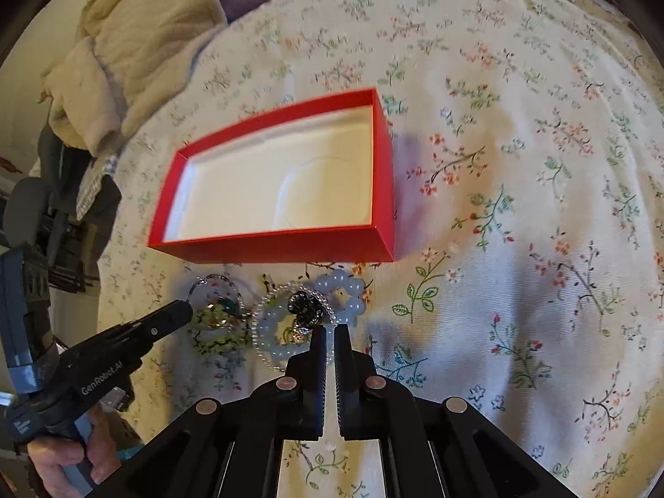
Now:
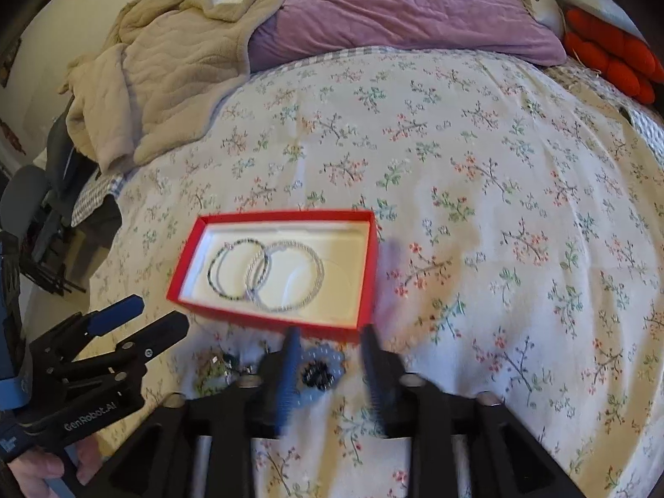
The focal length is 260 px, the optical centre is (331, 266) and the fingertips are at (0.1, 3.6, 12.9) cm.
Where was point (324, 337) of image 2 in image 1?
[336, 260]
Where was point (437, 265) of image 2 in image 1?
[467, 156]
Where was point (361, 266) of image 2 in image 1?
[370, 154]
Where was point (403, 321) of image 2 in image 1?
[437, 226]
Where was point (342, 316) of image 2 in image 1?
[354, 220]
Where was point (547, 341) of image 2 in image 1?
[611, 249]
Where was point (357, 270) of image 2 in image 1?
[365, 160]
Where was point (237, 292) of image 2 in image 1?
[224, 219]
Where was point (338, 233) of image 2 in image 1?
[336, 126]
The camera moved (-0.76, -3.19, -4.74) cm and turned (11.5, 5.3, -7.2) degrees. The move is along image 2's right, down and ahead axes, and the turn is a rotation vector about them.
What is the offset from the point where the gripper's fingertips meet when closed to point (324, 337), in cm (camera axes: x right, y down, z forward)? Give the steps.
Match in image 1: (336, 260)
Lens distortion: too large to triangulate
Estimated depth ≈ 20.2 cm
Right of the camera ≈ -0.5 cm
Down from the camera ≈ 5.7 cm
Offset = (right, down, depth) − fingertips = (-0.5, 5.7, 20.2) − (0.1, 3.6, 12.9) = (-0.6, 2.1, 7.3) cm
Would the fingertips close on that exact spot? no
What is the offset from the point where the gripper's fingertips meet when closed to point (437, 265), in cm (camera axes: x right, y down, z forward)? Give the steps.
Match in image 1: (467, 156)
Lens distortion: too large to triangulate
Estimated depth ≈ 21.6 cm
Right of the camera ≈ 9.4 cm
Down from the camera ≈ -0.1 cm
Offset = (right, down, depth) − fingertips = (9.4, -0.1, 21.6) − (0.1, 3.6, 12.9) = (9.3, -3.7, 8.7) cm
Would the fingertips close on that exact spot? no
